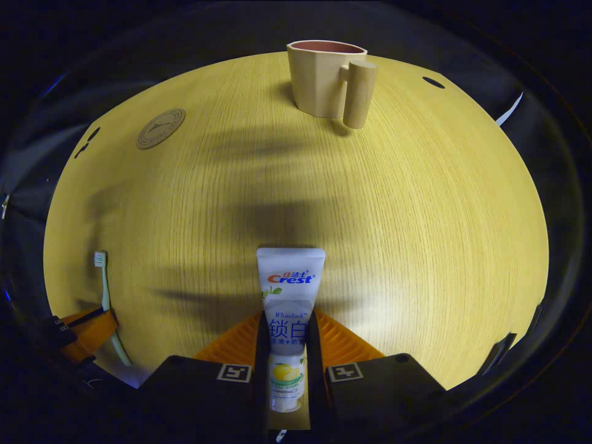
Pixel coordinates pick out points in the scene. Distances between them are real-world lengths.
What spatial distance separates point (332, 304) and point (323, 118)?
0.217 meters

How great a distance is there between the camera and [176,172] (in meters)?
0.191

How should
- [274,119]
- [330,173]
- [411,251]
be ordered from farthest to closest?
1. [274,119]
2. [330,173]
3. [411,251]

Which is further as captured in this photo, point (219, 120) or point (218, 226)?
point (219, 120)

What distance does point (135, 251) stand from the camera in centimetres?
16.5

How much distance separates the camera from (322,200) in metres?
0.170

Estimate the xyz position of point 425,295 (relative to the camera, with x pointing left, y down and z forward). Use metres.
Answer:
(-0.116, 0.072, 0.137)

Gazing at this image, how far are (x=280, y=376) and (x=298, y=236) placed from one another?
12.9cm

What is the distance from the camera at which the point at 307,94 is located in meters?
0.173

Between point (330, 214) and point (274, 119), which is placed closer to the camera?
point (330, 214)

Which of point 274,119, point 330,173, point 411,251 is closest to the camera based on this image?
point 411,251

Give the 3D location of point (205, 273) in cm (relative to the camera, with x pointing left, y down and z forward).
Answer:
(7.9, 5.1, 15.5)

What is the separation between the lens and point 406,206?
164 mm

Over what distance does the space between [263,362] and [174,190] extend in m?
0.198

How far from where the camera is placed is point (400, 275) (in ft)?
0.477

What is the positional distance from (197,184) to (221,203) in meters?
0.043

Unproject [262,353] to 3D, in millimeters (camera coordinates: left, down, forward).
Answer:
(17, 78, 82)

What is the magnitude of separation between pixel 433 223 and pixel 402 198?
0.138ft

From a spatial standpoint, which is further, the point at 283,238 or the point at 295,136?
the point at 295,136

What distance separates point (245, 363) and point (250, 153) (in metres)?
0.200

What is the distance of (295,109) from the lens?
0.210 m

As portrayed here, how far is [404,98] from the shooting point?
221 mm

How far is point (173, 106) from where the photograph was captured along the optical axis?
24.2 cm
